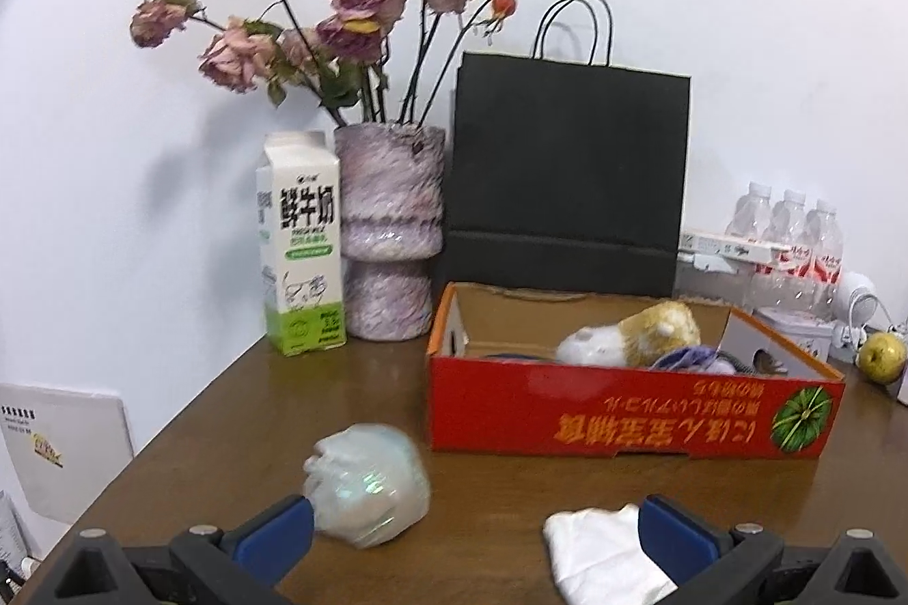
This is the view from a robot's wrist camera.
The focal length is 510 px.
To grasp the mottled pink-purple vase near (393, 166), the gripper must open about 10.7 centimetres.
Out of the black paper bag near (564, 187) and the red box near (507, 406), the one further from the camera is the black paper bag.
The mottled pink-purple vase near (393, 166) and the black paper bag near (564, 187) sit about 17.6 centimetres from each other.
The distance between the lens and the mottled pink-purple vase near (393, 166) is 47.8 centimetres.
